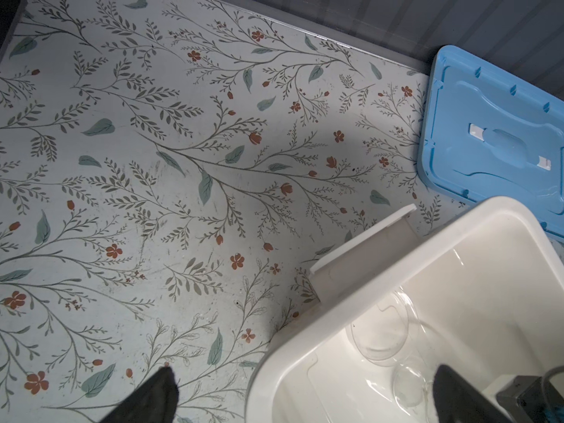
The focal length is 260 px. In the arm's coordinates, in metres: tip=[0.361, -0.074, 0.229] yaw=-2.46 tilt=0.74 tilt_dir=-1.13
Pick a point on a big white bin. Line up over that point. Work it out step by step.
Big white bin: pixel (487, 284)
Going straight down, the gripper lands at: (282, 358)
Gap right in the image ≈ 0.191 m
Gap up in the image ≈ 0.041 m
Image right, in the arm's axes = (cos(yaw), sin(yaw)) = (cos(-2.46), sin(-2.46)) = (-0.777, -0.630)
Image up, in the arm's axes = (-sin(yaw), cos(yaw)) = (0.630, -0.777)
Move = gap right · image right + gap up · image up = 0.191 · (-0.777, -0.630) + 0.041 · (0.630, -0.777) = (-0.123, -0.152) m
New position = tip + move = (0.361, -0.074) + (-0.123, -0.152) = (0.238, -0.226) m
Length of the move = √((-0.123)² + (-0.152)²) = 0.196 m
Lined up before moving (within 0.02 m)? 0.196 ≥ 0.02, so no
